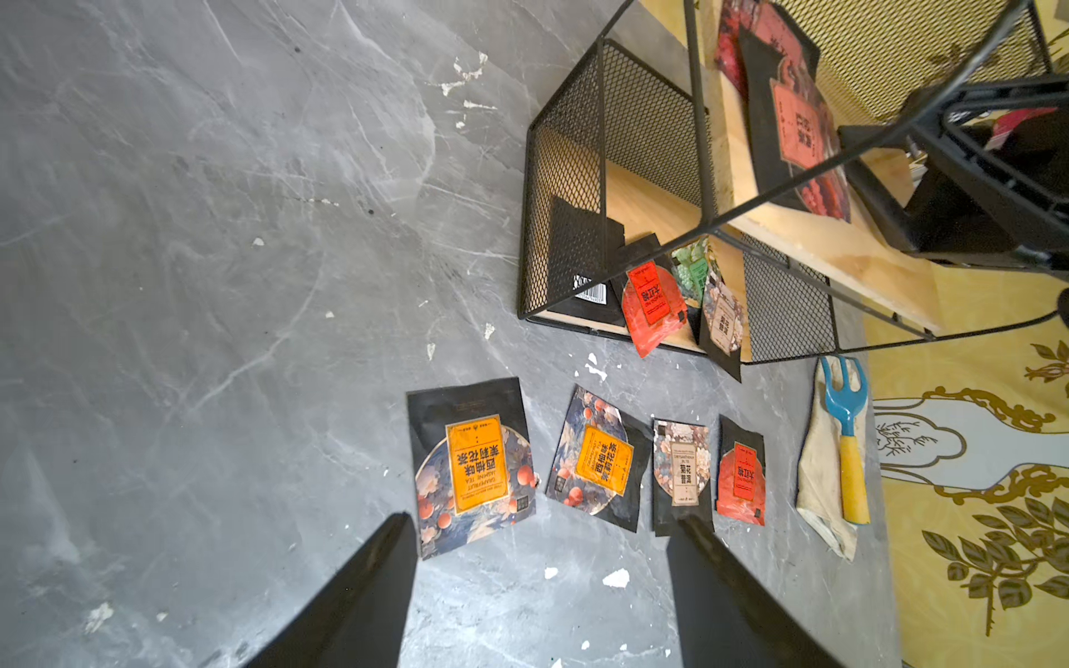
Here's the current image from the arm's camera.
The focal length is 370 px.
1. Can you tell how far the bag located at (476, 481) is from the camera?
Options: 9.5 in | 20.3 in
9.5 in
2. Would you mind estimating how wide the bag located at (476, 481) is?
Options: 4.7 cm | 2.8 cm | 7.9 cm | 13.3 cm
7.9 cm
